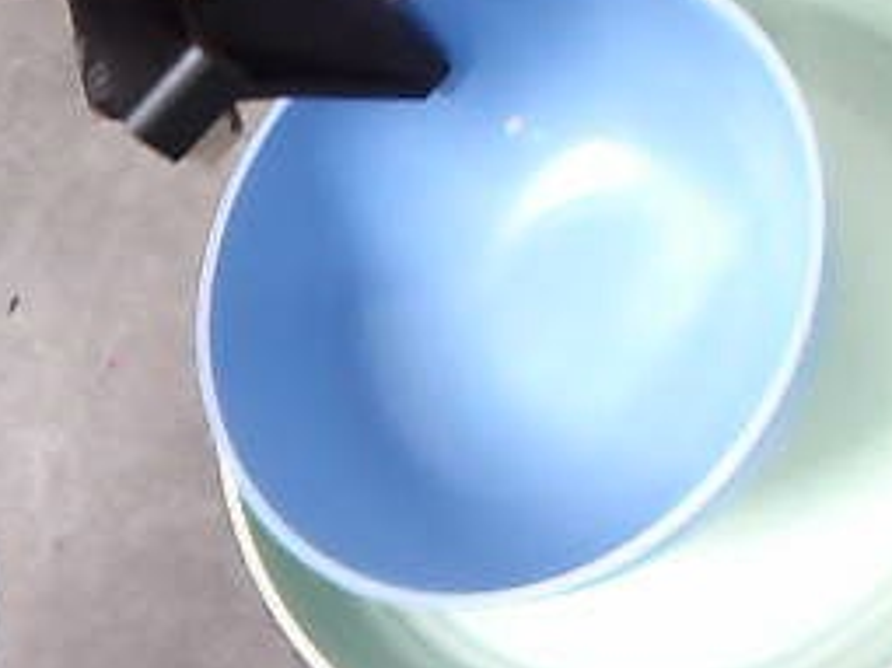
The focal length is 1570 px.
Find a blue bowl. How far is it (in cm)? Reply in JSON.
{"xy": [505, 306], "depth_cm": 36.6}
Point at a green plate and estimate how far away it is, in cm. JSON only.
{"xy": [722, 655], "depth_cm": 32.6}
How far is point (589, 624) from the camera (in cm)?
34.1
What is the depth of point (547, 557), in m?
0.314
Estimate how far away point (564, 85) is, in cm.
35.6
